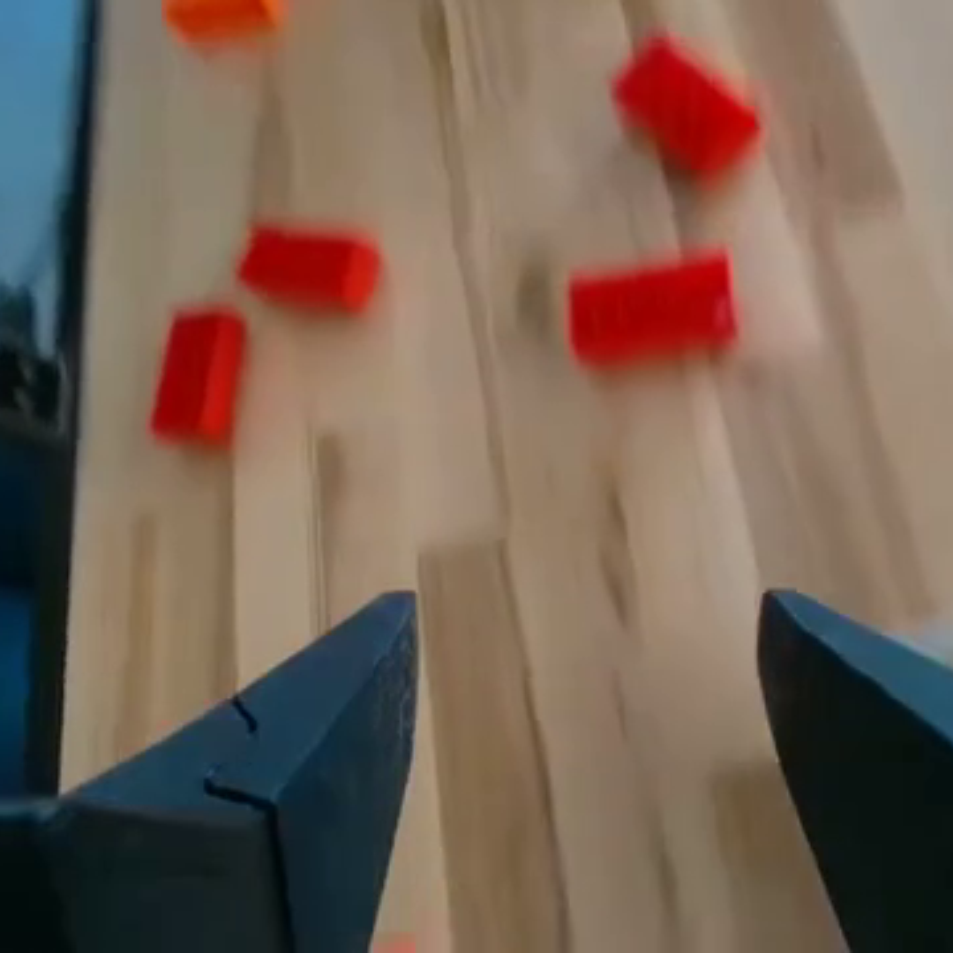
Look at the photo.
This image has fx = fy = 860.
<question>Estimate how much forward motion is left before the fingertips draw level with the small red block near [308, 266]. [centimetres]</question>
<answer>30.7</answer>
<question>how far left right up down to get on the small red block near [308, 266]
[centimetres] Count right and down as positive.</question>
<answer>[-10.7, -0.9]</answer>
